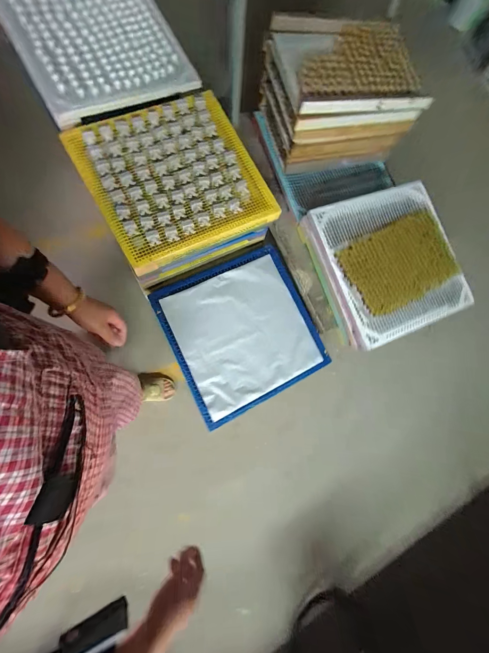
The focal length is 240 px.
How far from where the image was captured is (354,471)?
139.2 centimetres

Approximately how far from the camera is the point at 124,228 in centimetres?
86.5

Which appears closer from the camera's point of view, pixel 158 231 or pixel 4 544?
pixel 4 544

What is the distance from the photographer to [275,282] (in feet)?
3.67

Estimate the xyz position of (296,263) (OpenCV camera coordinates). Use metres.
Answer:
(0.247, -0.301, 1.168)

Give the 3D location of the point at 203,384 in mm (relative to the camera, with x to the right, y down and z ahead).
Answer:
(-168, 237, 996)

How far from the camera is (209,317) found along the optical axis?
1.05m

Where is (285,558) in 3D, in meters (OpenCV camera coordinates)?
(0.212, 1.192, 1.254)

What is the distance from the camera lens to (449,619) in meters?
1.09

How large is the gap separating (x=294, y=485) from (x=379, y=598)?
621mm

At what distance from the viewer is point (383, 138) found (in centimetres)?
113.1

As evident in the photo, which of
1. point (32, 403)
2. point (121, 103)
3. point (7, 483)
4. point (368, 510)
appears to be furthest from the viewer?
point (368, 510)

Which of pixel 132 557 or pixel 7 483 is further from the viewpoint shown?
pixel 132 557

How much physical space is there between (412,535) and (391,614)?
0.36 meters

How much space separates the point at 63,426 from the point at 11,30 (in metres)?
1.67

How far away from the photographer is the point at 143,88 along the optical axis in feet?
3.30

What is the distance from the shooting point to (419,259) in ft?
3.53

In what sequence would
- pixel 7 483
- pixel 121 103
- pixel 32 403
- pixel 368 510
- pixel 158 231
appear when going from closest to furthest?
pixel 7 483 < pixel 32 403 < pixel 158 231 < pixel 121 103 < pixel 368 510

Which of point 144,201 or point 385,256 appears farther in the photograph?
point 385,256

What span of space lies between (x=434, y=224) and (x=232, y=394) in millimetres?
1181

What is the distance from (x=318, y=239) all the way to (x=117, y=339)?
35.32 inches

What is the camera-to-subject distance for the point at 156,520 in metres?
1.13

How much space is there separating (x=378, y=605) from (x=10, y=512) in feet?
5.93
